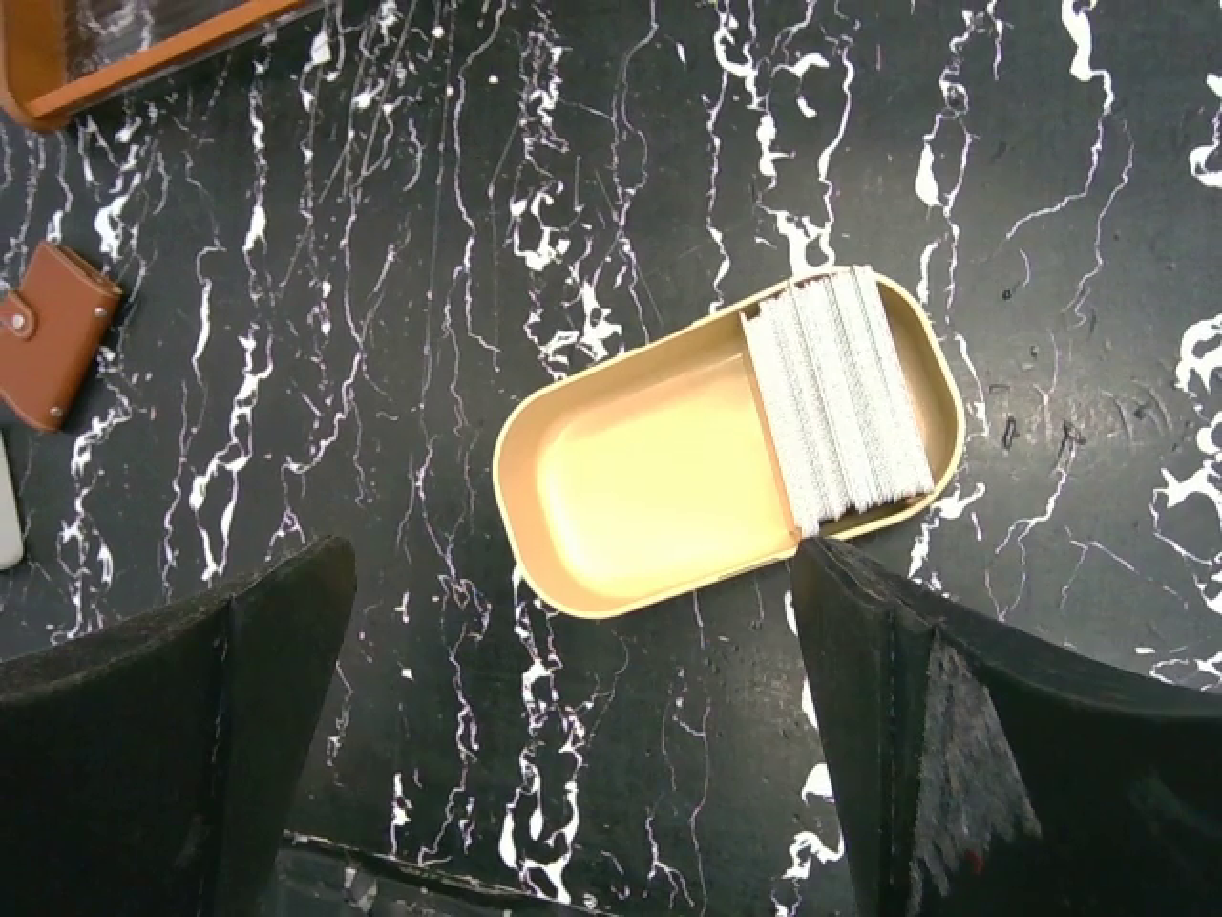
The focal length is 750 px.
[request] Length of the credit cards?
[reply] 86 millimetres
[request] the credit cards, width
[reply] 49 millimetres
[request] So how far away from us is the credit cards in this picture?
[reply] 268 millimetres
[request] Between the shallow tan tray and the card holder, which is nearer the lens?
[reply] the shallow tan tray
